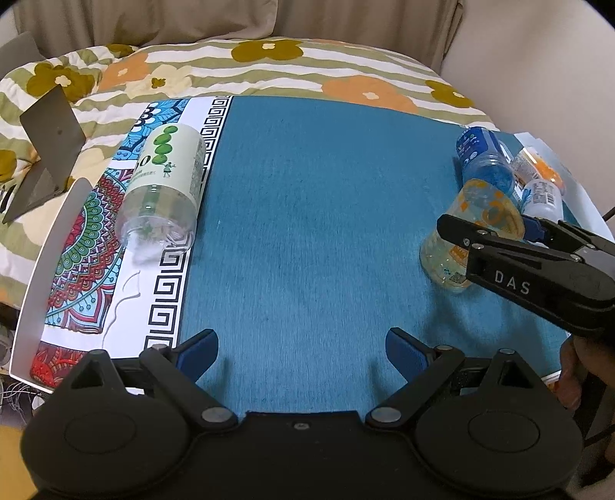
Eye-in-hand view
The extra depth of the spot at pixel (413, 151) over the spot at pixel (280, 345) is 12.7 cm.
The extra depth of the spot at pixel (326, 86) over the spot at pixel (326, 249) is 49.1 cm.
Along the camera's viewing axis, the spot at pixel (253, 185) is 26.1 cm out.
Measured point to point, the spot at pixel (253, 185) and the spot at pixel (326, 249) are 9.5 cm apart.
The spot at pixel (289, 163) has a depth from the camera of 28.2 cm.
